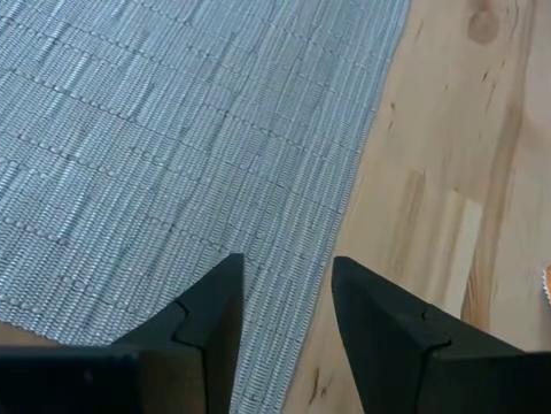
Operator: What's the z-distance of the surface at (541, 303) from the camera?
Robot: ~171 mm
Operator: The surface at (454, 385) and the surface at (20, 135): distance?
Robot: ~156 mm
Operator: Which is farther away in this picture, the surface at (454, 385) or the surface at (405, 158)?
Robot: the surface at (405, 158)
